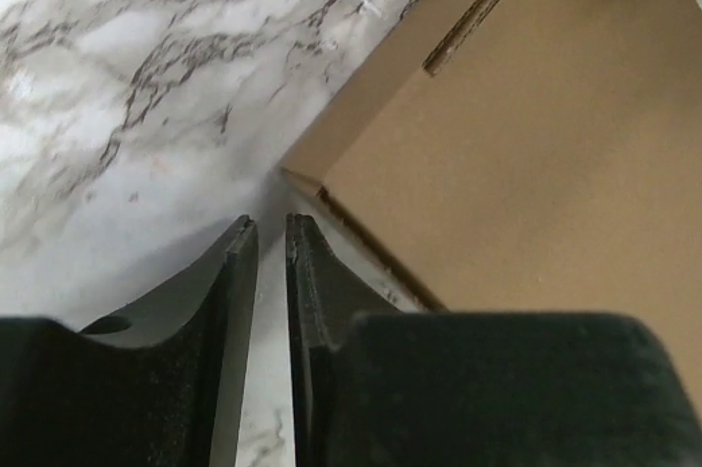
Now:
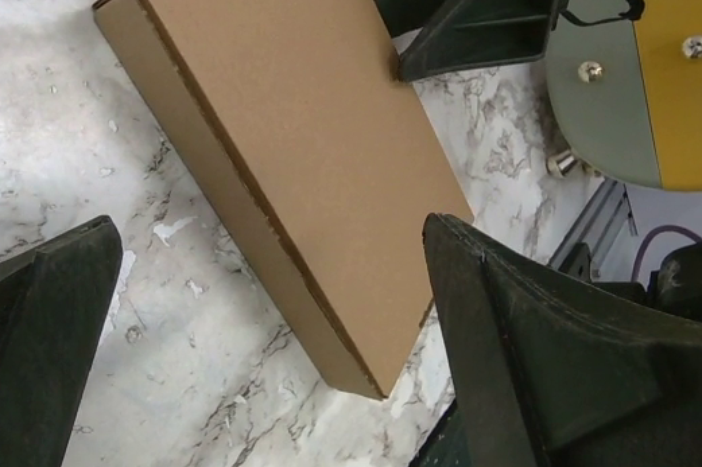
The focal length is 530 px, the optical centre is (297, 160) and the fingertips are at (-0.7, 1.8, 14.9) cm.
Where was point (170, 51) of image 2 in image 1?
[380, 256]
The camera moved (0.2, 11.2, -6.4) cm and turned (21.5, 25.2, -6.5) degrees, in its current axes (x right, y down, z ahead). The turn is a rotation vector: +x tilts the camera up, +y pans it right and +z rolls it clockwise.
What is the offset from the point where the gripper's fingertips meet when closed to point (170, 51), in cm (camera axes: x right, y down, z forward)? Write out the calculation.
In image 1: (380, 256)
Lens distortion: small
Corrected for the turn = (380, 256) rotated by (-21.5, -25.2, 6.5) degrees = (106, 496)
Parallax in y = 496 - 51 = 445 px
Pixels from centre = 496 - 160 = 336 px
Depth = (focal length * move down - pixels from centre * move ahead) / parallax = (530 * 11.2 - 336 * (-6.4)) / 445 = (5936 - (-2150.4)) / 445 = 8086.4 / 445 = 18.2 cm
Right of the camera = (x - centre x) * depth / focal length = (170 - 297) * 18.2 / 530 = -4.4 cm
Down from the camera = (y - centre y) * depth / focal length = (51 - 160) * 18.2 / 530 = -3.7 cm
Offset = (right, down, depth) - fingertips = (-4.4, -3.7, 18.2) - (-0.7, 1.8, 14.9) = (-3.7, -5.5, 3.3) cm
Between the fingers? no
